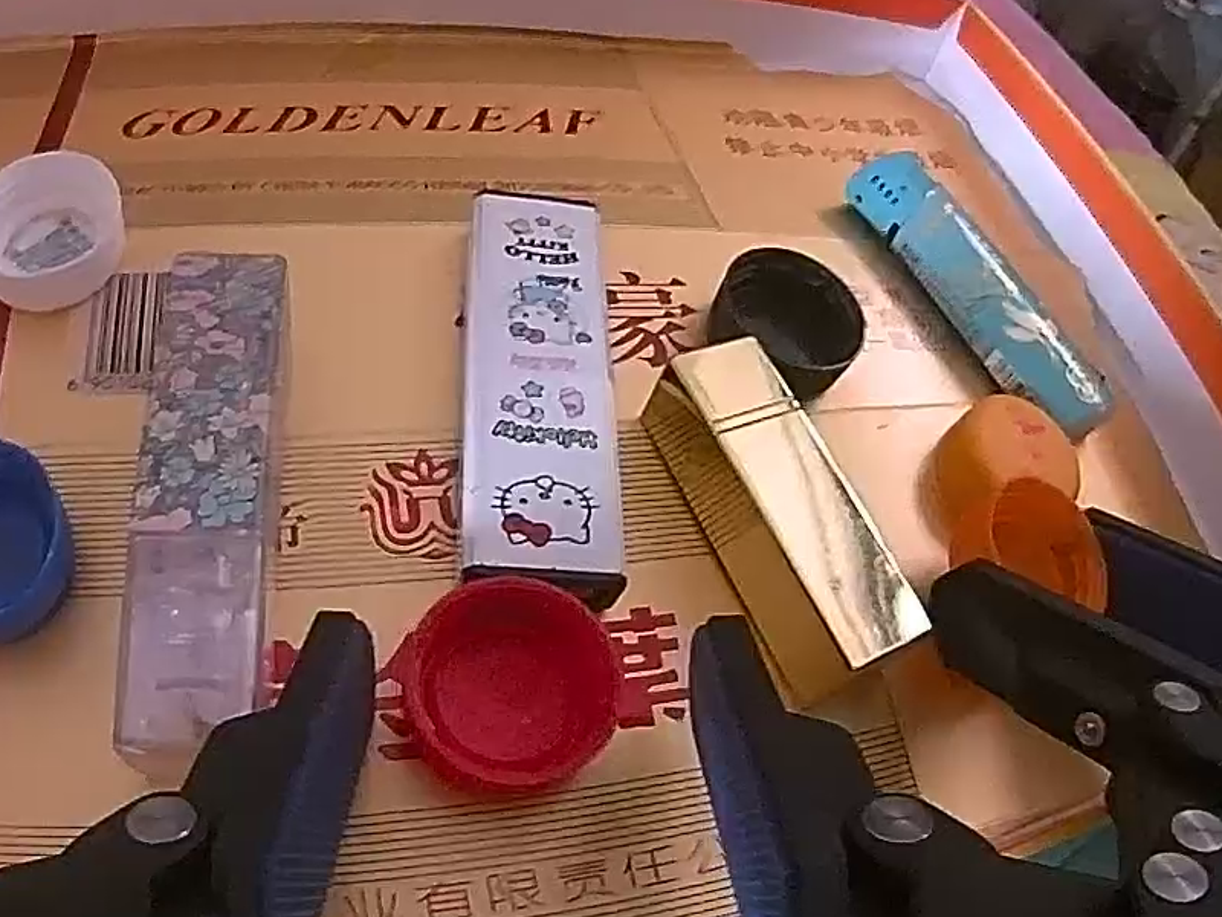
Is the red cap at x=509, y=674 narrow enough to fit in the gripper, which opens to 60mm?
Yes.

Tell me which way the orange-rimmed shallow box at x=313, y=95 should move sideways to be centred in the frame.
Right.

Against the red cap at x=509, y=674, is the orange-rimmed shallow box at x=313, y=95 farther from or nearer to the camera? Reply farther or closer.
Farther.

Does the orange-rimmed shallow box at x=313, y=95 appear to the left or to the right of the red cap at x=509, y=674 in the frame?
Left.

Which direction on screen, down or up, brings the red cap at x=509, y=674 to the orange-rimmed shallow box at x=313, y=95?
Up.

